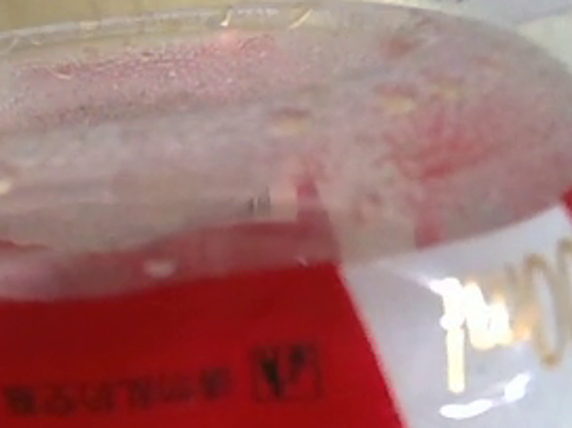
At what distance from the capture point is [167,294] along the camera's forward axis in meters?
0.048

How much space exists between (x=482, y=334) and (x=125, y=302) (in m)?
0.022

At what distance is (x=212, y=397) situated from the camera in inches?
1.94

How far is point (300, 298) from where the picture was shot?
0.163 feet

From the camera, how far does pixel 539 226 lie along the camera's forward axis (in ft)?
0.189

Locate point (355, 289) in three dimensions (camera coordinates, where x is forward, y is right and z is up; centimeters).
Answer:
(5.0, 0.4, -0.5)

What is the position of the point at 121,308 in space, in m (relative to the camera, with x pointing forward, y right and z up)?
(0.048, -0.010, -0.006)

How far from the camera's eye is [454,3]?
49.2 cm

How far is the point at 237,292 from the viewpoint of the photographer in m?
0.049

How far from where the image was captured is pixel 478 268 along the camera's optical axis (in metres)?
0.054

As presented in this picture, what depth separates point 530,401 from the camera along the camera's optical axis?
5.6cm

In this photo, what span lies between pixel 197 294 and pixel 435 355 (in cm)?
1.5

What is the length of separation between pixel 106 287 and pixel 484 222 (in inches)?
0.97

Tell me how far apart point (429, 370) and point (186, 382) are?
0.049 feet

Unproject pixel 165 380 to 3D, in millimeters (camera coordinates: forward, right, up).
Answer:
(49, -7, -10)

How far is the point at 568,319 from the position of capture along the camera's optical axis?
2.27 inches

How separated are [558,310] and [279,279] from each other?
0.020 m
